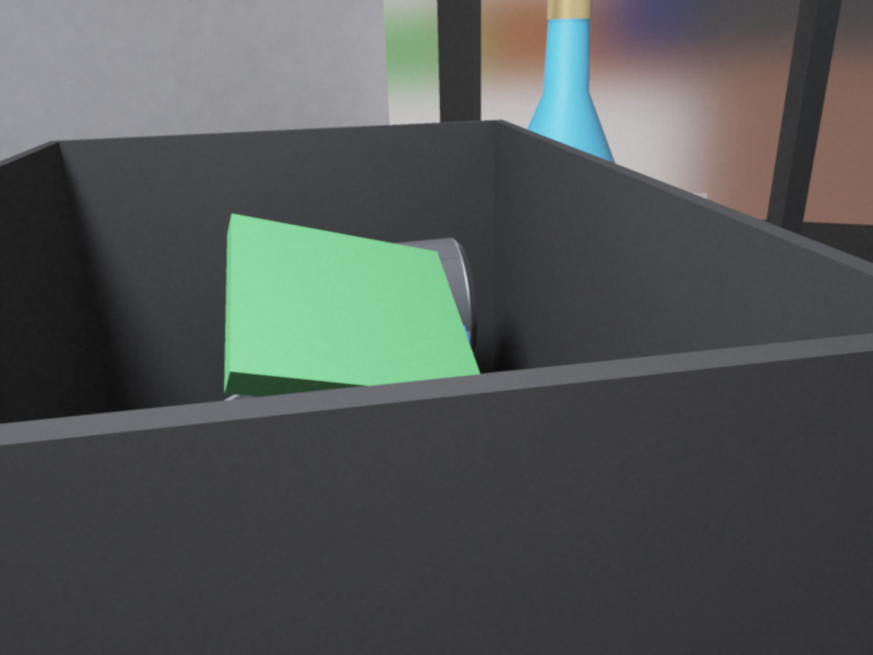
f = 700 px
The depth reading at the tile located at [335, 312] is 25.3 cm.
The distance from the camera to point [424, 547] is 12.7 cm.
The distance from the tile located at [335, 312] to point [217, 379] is 30.5 cm.
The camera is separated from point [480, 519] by 12.7 cm.
